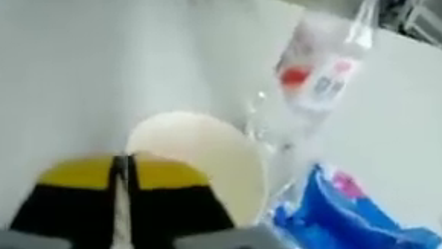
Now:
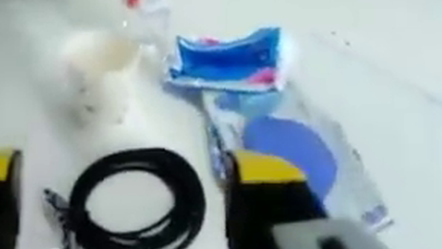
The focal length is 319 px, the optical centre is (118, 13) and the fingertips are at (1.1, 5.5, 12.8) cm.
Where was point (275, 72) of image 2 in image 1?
out of view
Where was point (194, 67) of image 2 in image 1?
[308, 223]
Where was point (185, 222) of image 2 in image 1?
out of view
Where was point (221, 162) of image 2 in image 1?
out of view
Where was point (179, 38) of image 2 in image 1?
[316, 168]
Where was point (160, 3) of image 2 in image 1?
[326, 104]
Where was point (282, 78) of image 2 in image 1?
out of view
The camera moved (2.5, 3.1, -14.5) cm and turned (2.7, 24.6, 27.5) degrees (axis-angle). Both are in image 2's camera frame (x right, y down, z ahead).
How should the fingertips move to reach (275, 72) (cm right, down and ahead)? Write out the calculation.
In image 1: out of view, so can't triangulate
Depth by eye ≈ 28.7 cm
Right of the camera ≈ 15.6 cm
Down from the camera ≈ 5.8 cm
From the fingertips = (right, down, depth) - fingertips = (15.6, 5.8, 28.7) - (1.1, 5.5, 12.8) = (14.5, 0.3, 15.9) cm
Between the fingers? no
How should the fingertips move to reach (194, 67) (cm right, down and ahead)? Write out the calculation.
In image 1: (308, 223)
Lens distortion: too large to triangulate
Depth by eye ≈ 34.6 cm
Right of the camera ≈ 8.5 cm
Down from the camera ≈ 6.0 cm
From the fingertips = (right, down, depth) - fingertips = (8.5, 6.0, 34.6) - (1.1, 5.5, 12.8) = (7.4, 0.5, 21.8) cm
Between the fingers? no
